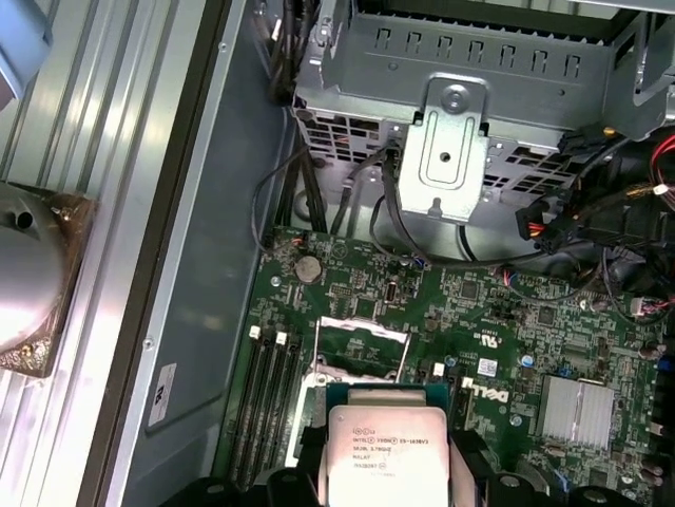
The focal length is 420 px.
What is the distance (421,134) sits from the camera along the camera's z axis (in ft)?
0.806

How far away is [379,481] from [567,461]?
0.225 metres

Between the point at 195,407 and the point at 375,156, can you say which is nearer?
the point at 195,407

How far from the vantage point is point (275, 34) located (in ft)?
0.818

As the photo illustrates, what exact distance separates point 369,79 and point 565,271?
0.211 meters

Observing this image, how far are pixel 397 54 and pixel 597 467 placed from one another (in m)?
0.313

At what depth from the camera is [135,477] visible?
20.2 centimetres

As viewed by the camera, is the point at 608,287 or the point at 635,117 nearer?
the point at 635,117

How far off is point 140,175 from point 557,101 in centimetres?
33.2

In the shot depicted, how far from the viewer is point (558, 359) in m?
0.303

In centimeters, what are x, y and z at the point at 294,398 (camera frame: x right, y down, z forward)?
(-3.2, 10.5, 31.4)

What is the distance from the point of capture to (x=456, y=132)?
0.244 m

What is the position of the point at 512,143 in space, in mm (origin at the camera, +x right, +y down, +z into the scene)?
(103, -68, 246)

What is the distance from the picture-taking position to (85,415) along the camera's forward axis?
35.4 cm

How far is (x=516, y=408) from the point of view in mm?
302

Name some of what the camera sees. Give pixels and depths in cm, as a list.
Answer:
- cpu cover (364, 326): 31.7 cm

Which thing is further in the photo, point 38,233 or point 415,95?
point 38,233

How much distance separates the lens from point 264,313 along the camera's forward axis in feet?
1.063
